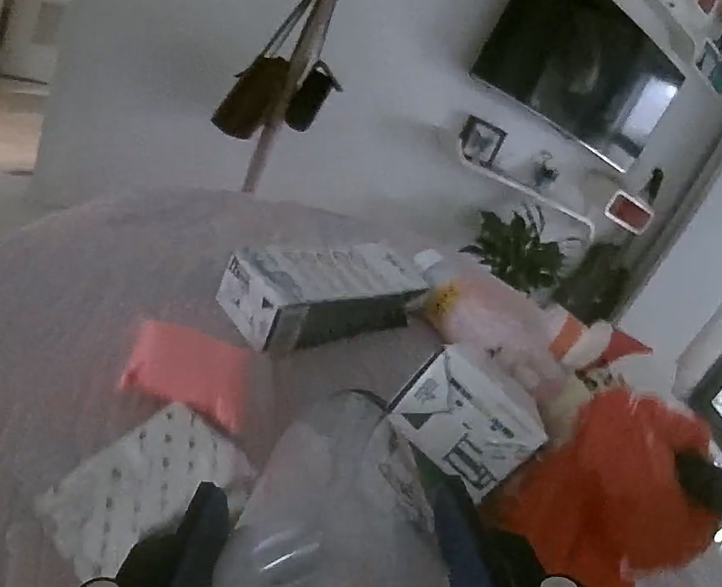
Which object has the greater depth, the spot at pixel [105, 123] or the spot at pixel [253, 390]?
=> spot at pixel [105, 123]
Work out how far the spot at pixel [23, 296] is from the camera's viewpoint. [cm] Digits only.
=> 22.7
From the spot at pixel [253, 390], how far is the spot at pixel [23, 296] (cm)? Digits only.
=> 13.2
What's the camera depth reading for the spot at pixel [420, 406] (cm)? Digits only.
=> 21.3
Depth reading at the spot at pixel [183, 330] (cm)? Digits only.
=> 22.8
